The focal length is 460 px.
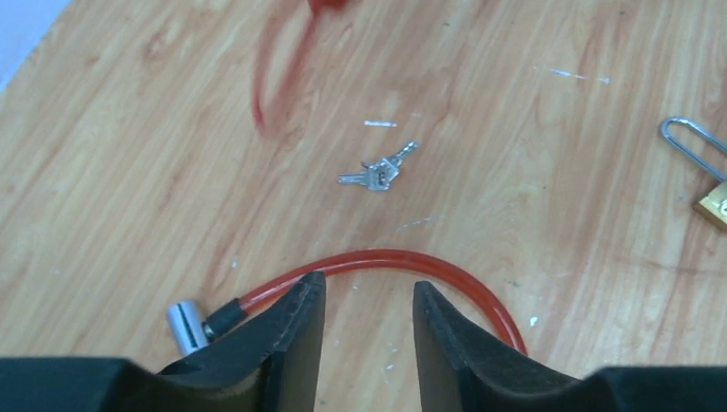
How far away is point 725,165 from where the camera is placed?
0.30 metres

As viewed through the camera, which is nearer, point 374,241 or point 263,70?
point 374,241

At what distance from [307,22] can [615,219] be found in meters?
0.31

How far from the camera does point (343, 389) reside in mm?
294

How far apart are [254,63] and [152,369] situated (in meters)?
0.27

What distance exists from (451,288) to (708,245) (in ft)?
0.53

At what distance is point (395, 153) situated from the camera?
1.165 ft

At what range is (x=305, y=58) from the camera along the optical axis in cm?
41.4

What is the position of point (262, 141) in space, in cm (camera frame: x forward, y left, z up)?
(38.8, 8.5, 5.4)

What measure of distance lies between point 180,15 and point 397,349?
396 millimetres

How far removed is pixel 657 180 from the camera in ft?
0.99

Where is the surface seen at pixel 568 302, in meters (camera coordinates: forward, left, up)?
(0.284, -0.130, -0.062)

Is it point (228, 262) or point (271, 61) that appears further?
point (271, 61)

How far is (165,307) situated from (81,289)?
0.08 m

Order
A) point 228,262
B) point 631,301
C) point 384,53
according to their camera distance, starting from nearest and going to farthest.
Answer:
point 631,301 → point 228,262 → point 384,53

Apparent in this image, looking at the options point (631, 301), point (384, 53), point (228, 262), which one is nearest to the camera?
point (631, 301)

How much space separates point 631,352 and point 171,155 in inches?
15.02

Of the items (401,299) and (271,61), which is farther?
(271,61)

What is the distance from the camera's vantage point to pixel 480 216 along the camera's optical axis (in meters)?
0.32

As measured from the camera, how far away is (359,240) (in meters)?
0.33

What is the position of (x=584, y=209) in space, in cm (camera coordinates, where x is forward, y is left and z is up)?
(30.6, -15.0, -0.3)

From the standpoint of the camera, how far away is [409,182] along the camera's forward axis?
1.124ft

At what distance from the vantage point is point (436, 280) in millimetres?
309
